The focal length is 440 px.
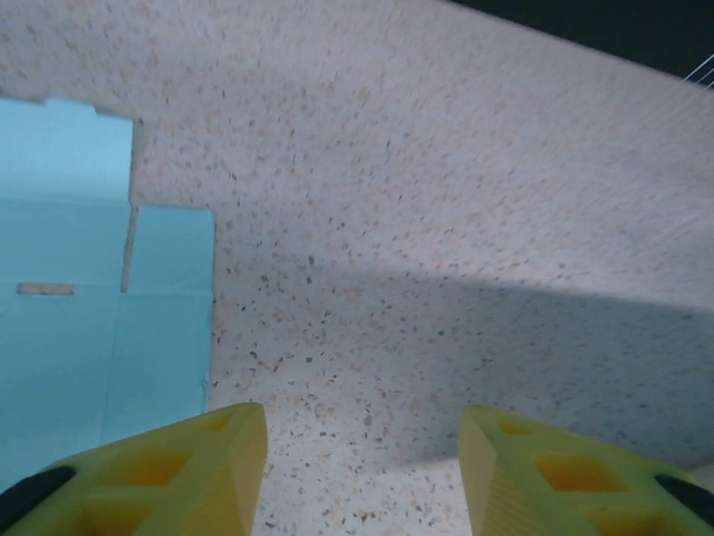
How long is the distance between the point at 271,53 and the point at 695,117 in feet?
1.436

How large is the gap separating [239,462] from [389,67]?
303 mm

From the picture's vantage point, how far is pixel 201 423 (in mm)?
80

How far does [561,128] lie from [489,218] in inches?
5.41

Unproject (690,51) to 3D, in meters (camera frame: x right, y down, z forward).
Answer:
(0.344, -0.223, 0.445)

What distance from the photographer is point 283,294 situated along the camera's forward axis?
21.4 cm

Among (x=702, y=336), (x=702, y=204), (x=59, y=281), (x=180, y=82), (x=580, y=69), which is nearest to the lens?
(x=59, y=281)

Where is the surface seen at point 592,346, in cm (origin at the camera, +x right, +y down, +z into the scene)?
(14.6, 4.9, 26.6)

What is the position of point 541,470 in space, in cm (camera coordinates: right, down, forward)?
(3.0, 3.3, 7.1)

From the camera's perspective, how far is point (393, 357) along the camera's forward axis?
0.718 feet

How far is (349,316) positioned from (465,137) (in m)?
0.169

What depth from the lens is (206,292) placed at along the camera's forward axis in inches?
7.89

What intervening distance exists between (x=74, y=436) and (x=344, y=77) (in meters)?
0.254

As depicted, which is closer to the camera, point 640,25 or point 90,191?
point 90,191

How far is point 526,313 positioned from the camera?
260 millimetres

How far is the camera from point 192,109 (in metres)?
0.243

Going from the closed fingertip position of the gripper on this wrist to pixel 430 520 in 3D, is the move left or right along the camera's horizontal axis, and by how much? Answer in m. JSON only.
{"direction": "right", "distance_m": 0.031}

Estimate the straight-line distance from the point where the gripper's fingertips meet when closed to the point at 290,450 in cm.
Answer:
10.6

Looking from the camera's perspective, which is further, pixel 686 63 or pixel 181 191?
pixel 686 63

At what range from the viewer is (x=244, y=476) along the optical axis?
8.0cm

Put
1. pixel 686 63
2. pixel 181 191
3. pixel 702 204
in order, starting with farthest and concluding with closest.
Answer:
pixel 686 63
pixel 702 204
pixel 181 191

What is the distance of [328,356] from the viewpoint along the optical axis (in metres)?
0.208

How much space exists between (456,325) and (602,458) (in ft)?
0.565

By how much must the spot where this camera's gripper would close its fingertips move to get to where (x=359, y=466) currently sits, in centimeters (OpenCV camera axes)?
(0.0, 5.4, 9.8)

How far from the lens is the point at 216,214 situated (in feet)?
0.724

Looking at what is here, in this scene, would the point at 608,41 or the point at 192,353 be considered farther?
the point at 608,41

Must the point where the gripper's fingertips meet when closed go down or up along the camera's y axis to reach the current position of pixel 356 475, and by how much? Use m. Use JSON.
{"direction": "down", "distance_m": 0.057}
